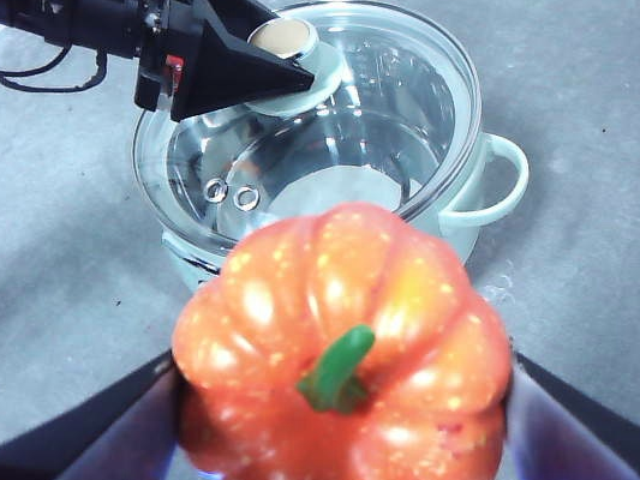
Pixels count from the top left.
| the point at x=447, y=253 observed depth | 0.11 m |
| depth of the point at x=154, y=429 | 0.09 m |
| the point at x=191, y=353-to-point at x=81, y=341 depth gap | 0.37 m |
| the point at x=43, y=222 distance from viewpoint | 0.57 m |
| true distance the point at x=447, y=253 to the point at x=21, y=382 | 0.46 m |
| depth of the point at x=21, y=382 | 0.46 m |
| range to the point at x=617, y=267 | 0.41 m |
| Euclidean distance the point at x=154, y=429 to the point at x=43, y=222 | 0.54 m |
